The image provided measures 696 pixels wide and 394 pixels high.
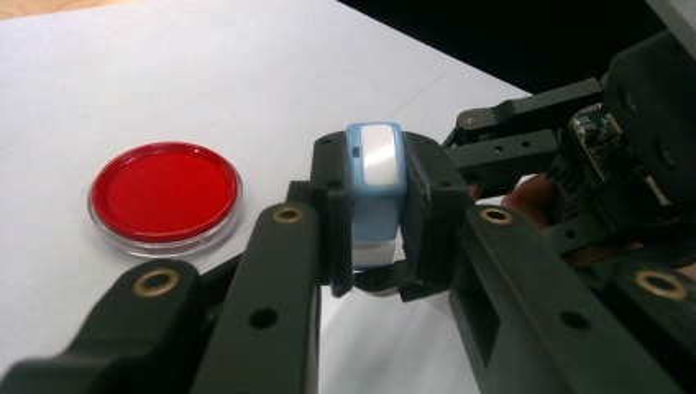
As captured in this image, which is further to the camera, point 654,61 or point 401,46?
point 401,46

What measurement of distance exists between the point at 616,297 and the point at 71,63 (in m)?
0.366

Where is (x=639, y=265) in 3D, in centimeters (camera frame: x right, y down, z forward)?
(5.3, 1.2, 6.4)

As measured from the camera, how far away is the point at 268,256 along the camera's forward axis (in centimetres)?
6.6

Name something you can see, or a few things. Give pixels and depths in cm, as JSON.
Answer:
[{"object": "red dish", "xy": [164, 192], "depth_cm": 20.0}]

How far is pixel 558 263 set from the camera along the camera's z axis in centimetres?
6.3

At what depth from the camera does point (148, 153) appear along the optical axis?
0.704 ft

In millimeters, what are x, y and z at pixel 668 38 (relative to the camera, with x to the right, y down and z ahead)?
(82, -40, 90)

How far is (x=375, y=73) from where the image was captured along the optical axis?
388 mm

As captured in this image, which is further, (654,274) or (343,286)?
(343,286)

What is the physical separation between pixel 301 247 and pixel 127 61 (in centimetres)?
31.7

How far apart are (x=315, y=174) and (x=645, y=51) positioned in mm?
92

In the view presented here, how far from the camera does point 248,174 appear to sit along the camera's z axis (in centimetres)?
24.1

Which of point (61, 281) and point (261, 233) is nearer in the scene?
point (261, 233)

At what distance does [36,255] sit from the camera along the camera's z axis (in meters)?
0.172

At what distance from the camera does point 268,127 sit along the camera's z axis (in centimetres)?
28.3

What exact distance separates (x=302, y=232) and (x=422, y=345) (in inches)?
5.59

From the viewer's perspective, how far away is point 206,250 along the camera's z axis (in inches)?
7.70
